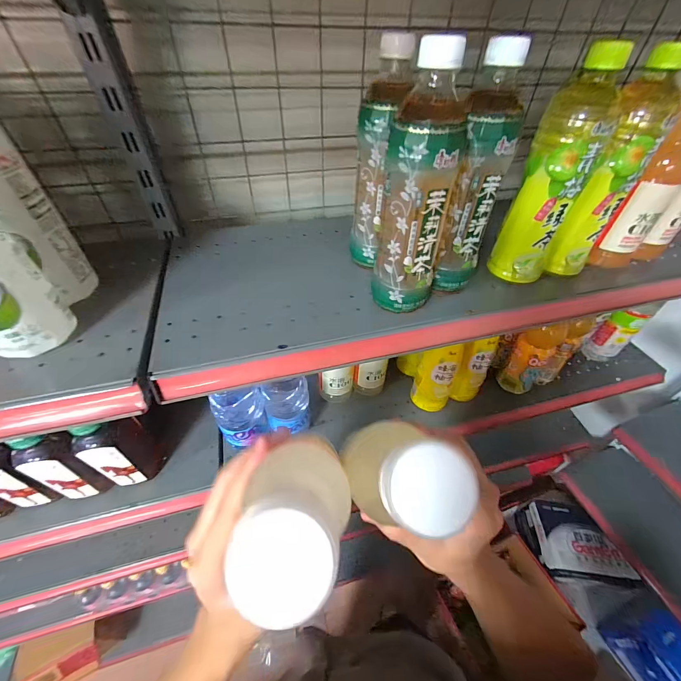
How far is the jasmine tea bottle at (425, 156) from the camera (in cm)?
28.6
